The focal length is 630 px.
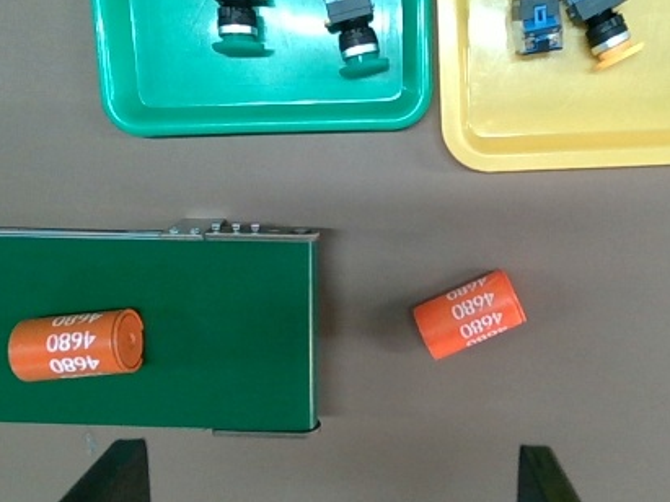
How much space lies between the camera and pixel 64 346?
0.462 meters

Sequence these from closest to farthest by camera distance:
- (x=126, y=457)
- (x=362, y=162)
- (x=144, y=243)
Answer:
(x=126, y=457)
(x=144, y=243)
(x=362, y=162)

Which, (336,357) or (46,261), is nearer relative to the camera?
(46,261)

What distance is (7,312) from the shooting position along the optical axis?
0.494m

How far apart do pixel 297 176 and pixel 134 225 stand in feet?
0.473

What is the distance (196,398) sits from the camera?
0.495 metres

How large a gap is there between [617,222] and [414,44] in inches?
8.60

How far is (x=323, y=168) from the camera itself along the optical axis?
0.514 metres

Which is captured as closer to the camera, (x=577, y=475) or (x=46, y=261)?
(x=46, y=261)

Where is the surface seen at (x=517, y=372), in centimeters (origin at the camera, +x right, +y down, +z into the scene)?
(15.8, 10.5, 53.9)

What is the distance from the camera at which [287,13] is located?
48.6 cm

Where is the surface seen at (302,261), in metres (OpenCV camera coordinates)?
(-0.023, 0.007, 0.465)

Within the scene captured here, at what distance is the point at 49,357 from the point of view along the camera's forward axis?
1.522 feet

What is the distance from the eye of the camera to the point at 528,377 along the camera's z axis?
539mm

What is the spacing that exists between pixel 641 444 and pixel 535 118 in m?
0.305

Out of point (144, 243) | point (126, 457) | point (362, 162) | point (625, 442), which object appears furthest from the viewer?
point (625, 442)

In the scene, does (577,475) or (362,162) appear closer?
(362,162)

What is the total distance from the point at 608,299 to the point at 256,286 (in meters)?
0.291

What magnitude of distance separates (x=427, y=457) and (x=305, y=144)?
0.296 m

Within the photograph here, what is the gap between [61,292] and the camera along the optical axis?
48.6cm

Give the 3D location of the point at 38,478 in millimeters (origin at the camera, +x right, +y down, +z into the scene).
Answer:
(-273, 210, 606)

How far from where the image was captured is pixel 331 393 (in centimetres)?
55.9

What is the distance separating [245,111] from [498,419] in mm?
339
